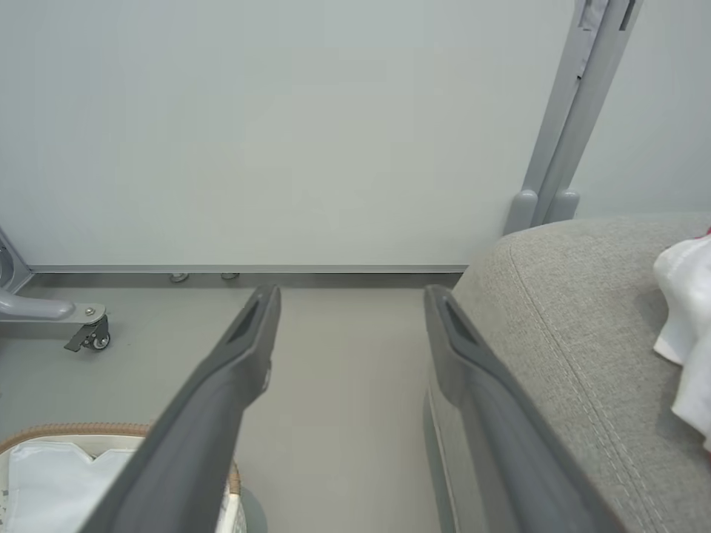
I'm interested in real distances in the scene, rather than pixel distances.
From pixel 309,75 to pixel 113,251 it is 49.5 cm.
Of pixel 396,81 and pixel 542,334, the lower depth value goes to pixel 542,334.
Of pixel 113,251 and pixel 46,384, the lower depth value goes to pixel 46,384.
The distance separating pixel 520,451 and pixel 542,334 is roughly 22.3 cm.
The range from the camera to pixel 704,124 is 52.3 cm.
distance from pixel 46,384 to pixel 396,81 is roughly 73.8 cm
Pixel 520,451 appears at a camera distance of 6.2 cm.
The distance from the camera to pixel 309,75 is 48.0 cm.
